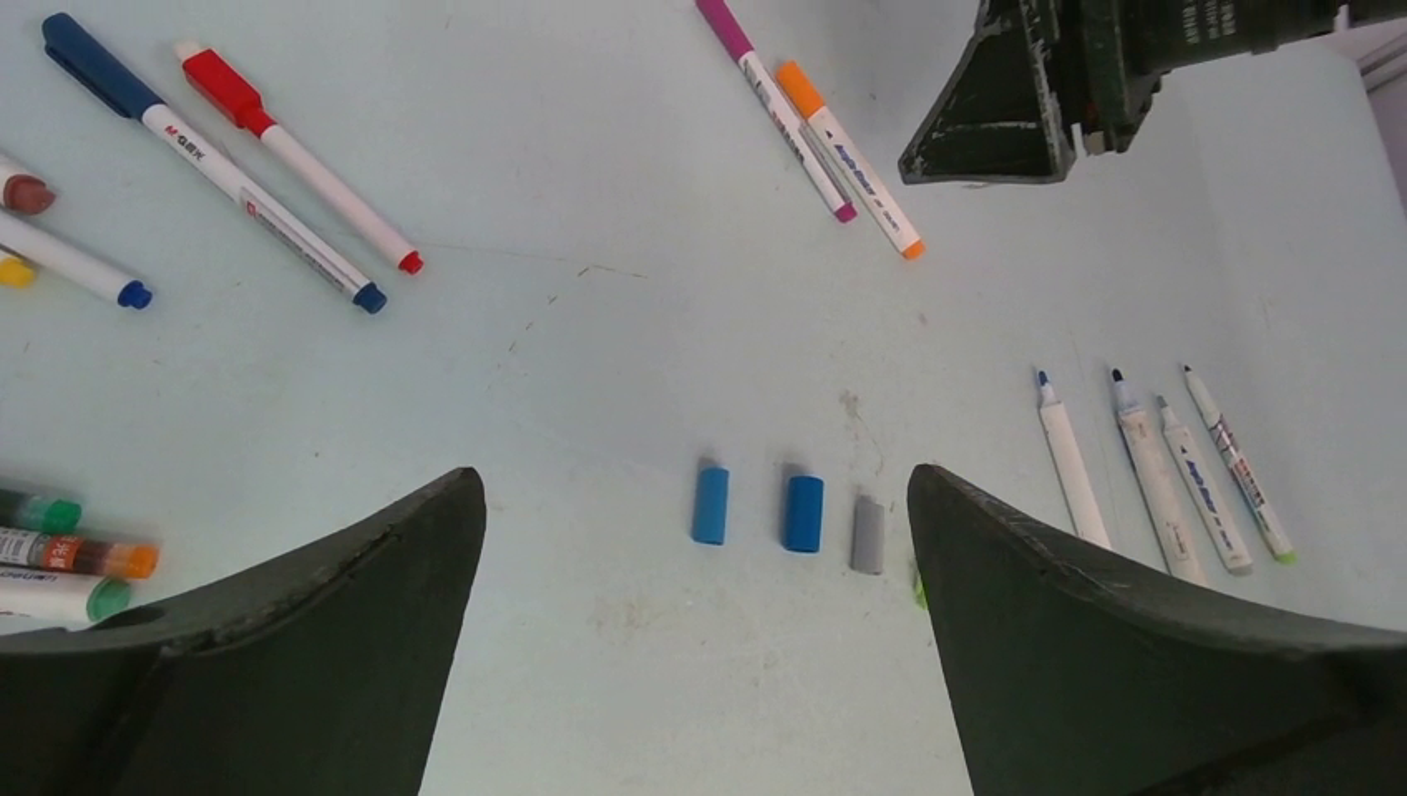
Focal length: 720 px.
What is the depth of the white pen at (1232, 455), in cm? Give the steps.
Real size ≈ 13.2 cm
Endpoints: (1186, 366), (1289, 563)
Size in the image = √((1289 - 1186)² + (563 - 366)²) = 222 px
Distance from the camera = focal length · real size / size in the image = 720 · 13.2 / 222 = 42.8 cm
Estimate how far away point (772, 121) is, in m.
0.37
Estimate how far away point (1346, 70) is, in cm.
67.0
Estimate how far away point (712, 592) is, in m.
0.29
